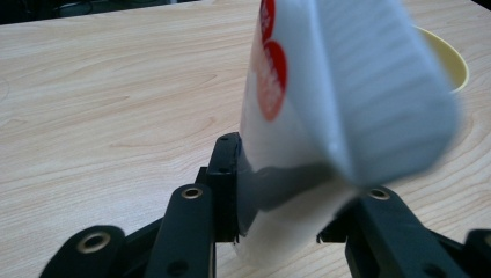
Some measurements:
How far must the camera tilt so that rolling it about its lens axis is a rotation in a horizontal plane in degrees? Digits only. 36
